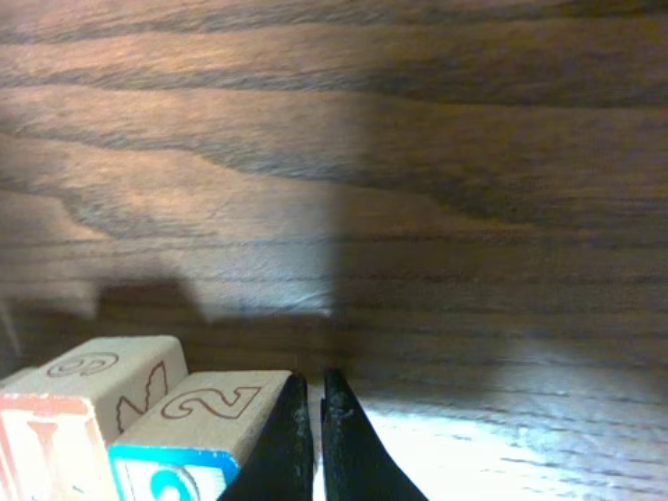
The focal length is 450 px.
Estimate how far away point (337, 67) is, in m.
0.086
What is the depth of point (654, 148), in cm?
7.3
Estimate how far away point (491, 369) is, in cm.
8.9
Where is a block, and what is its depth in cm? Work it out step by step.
Position in the image: (61, 412)
Endpoints: (5, 455), (162, 397)
Size in pixels = √((162 - 5)² + (455 - 397)²) = 167 px
Real size ≈ 3.5 cm
Depth = focal length · real size / size in pixels = 450 · 3.5 / 167 = 9.4 cm
